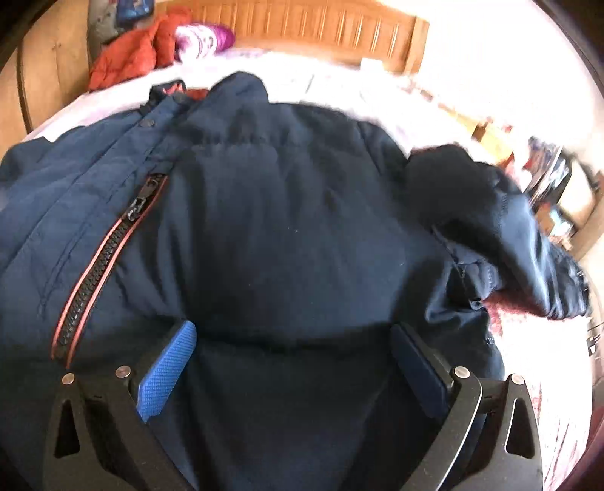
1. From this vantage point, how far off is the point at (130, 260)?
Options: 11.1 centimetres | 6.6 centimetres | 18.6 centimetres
11.1 centimetres
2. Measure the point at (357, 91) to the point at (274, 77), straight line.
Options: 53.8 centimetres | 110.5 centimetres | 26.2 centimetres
26.2 centimetres
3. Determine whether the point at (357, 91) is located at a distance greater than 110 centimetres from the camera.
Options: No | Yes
No
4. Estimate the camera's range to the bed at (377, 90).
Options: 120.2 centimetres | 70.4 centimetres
70.4 centimetres
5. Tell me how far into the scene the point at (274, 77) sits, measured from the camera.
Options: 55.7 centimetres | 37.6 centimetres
55.7 centimetres
